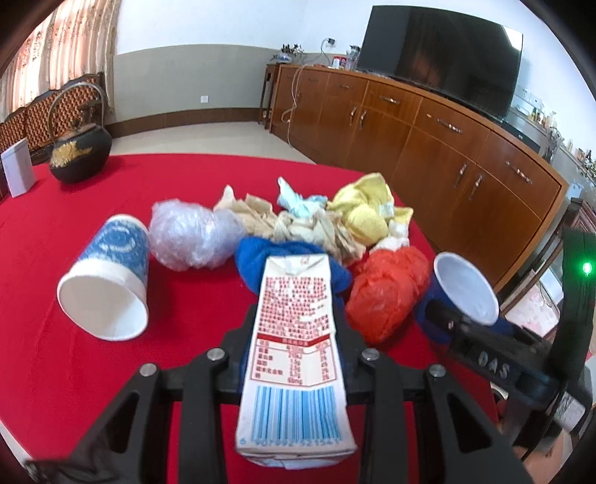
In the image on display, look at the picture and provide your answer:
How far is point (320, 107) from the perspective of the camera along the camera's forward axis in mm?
1382

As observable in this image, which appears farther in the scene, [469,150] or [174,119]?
[174,119]

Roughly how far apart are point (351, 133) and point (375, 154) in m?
0.230

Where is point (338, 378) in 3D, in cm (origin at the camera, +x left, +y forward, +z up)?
(-1.7, 7.1, -4.5)

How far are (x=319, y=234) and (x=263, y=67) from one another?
2.691 meters

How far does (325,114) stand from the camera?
1.362 m

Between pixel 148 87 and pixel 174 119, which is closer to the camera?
pixel 148 87

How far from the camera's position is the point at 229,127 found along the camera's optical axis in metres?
2.113

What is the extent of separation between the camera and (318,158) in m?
1.574

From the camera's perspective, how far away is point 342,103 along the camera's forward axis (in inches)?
47.26

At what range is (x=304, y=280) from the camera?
11.4cm

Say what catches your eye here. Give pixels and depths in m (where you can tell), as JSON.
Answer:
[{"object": "white carton", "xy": [294, 357], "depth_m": 0.082}, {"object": "blue-patterned paper cup", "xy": [108, 283]}, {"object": "orange-red bag", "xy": [386, 290], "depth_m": 0.140}, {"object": "clear plastic wad", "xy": [188, 235]}]

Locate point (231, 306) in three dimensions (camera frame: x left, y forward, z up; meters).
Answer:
(0.046, 0.172, -0.041)

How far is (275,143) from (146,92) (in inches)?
59.81

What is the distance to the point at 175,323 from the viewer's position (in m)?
0.151

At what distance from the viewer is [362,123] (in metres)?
1.127

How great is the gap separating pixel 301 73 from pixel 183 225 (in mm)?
1897

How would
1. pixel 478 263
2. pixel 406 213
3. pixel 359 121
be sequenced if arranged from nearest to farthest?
pixel 406 213 → pixel 478 263 → pixel 359 121
